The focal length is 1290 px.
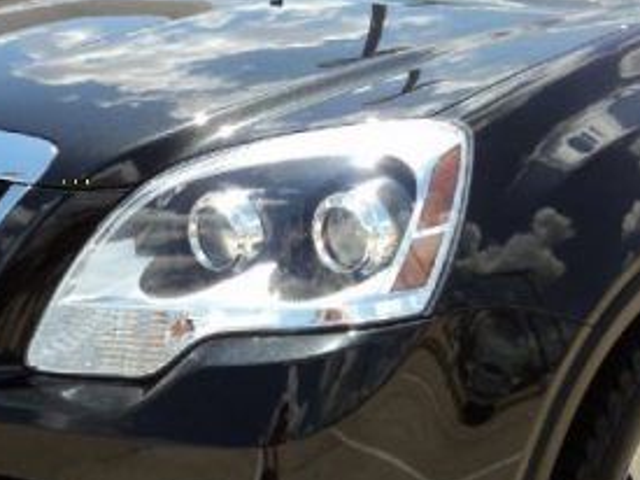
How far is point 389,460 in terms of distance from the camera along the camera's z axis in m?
1.62

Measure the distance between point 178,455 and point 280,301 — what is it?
229 mm

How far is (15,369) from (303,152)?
0.48 m

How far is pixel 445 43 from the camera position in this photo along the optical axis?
2.14m

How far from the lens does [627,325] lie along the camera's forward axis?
1907 mm

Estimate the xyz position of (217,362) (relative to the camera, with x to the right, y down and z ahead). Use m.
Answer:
(-0.13, 0.15, 1.61)

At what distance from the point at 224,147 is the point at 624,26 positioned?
821 mm

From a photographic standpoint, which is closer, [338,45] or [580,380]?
[580,380]

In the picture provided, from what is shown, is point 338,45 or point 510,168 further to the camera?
point 338,45

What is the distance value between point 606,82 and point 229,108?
1.96 feet

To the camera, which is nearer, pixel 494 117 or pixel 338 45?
pixel 494 117

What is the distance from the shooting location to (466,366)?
5.45ft

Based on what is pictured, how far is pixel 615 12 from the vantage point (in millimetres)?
2317

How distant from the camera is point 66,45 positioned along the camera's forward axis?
2.26m

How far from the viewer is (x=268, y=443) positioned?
61.7 inches

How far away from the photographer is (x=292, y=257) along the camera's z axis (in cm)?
166

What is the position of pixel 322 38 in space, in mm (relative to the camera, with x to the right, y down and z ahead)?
(4, -341, 2201)

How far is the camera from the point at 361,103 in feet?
6.05

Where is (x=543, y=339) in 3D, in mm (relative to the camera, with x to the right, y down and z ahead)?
(302, 134, 1738)

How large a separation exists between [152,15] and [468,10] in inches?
23.9

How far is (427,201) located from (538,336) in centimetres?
24
